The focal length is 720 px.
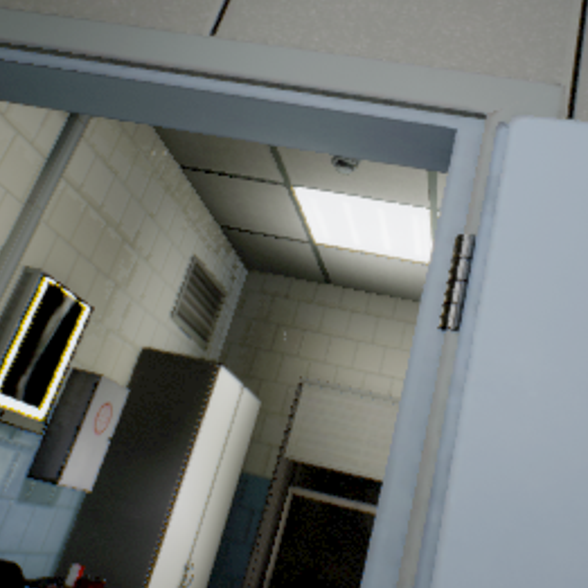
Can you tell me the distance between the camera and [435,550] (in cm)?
115

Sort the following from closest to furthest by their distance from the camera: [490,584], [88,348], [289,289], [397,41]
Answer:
[490,584] → [397,41] → [88,348] → [289,289]

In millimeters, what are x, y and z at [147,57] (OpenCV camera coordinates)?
(-319, -530, 1587)

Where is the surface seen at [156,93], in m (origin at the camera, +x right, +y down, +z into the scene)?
(-0.31, -0.46, 1.63)

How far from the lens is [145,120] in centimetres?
178

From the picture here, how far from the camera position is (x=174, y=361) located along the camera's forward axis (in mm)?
5076

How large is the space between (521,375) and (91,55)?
1153 millimetres

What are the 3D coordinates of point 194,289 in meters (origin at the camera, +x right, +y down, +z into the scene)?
(-0.73, -0.08, 5.82)

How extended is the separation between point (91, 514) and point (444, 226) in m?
4.06

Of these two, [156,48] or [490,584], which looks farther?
[156,48]

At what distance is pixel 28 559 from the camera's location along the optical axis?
178 inches

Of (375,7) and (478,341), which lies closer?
(478,341)

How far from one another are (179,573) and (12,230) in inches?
103

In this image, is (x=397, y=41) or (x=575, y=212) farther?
(x=397, y=41)

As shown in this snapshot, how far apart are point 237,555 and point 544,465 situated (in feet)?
17.8

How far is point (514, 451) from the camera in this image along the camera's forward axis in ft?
3.60

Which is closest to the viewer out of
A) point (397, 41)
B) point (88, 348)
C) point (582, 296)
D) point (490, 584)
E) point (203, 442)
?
point (490, 584)

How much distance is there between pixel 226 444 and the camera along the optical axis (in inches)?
216

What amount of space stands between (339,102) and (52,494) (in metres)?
3.74

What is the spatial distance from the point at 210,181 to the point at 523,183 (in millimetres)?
4122

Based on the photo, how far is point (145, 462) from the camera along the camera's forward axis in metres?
4.89

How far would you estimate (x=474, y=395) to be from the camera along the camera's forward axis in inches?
44.9

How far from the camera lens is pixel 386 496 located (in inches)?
48.0
